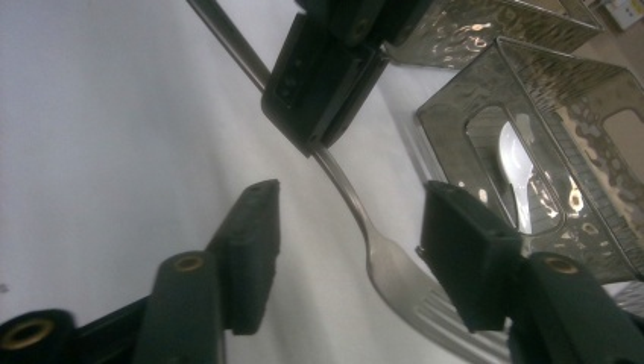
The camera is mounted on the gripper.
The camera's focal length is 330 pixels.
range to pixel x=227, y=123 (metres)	0.18
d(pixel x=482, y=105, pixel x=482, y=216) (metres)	0.16
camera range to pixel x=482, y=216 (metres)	0.08
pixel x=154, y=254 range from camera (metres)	0.13
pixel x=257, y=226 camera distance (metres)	0.07
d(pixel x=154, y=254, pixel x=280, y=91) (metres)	0.08
